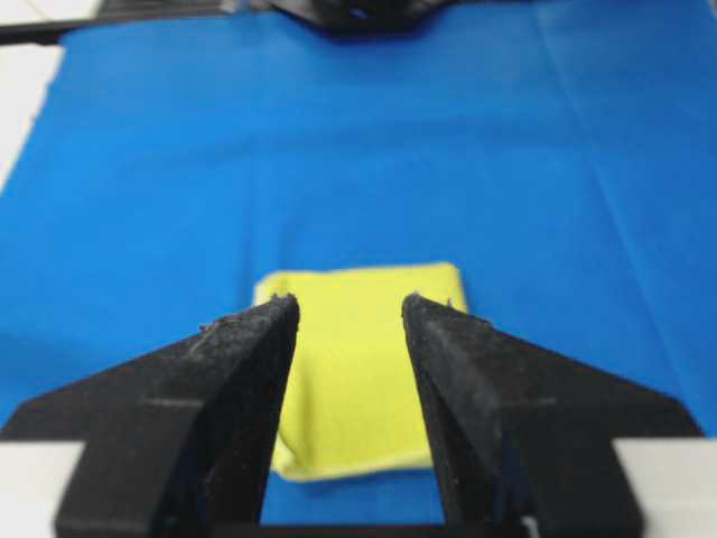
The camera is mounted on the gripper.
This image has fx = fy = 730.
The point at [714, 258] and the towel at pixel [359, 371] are 27.9 cm apart.
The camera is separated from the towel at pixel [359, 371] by 46.2 cm.
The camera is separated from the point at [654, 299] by 50.7 cm.
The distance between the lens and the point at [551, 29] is 75.0 cm.
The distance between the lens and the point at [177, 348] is 11.3 cm.
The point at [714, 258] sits 53.2 cm from the camera.
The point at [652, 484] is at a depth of 7.7 cm.
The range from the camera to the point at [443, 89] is 69.0 cm.
